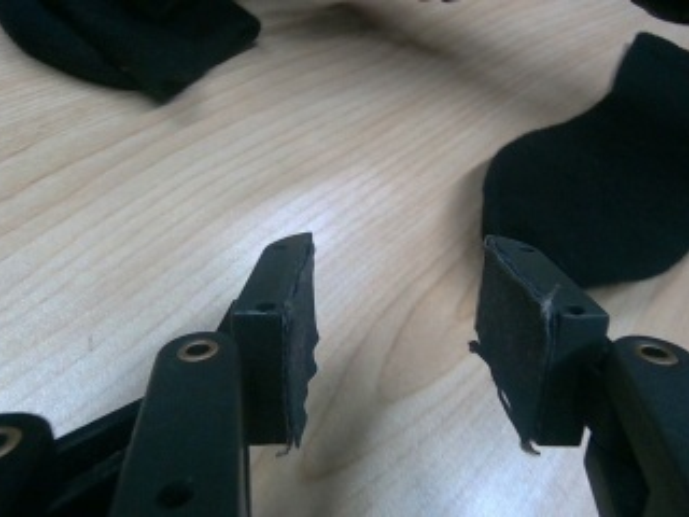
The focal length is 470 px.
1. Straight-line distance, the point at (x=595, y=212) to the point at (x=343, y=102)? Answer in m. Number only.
0.117
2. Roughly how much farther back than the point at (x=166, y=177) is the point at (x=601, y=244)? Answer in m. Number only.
0.027
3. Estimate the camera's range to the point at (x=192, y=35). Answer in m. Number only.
0.184
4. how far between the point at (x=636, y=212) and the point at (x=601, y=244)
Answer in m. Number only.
0.034
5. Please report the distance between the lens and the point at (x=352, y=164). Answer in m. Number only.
0.180
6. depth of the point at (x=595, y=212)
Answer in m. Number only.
0.194
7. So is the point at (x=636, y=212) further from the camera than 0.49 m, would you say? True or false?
false
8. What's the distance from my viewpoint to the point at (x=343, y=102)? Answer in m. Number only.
0.201
